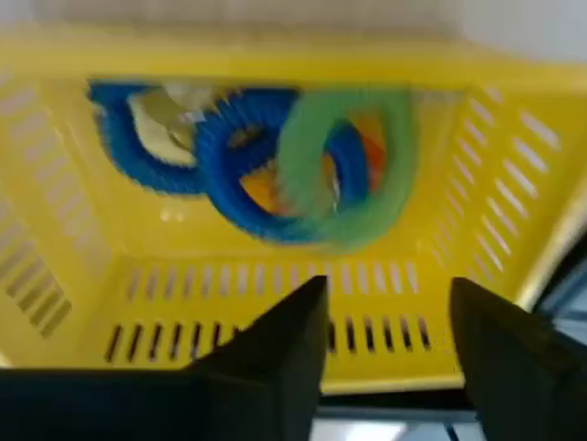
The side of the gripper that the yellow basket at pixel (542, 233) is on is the right.
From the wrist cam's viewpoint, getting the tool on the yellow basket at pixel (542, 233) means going up.
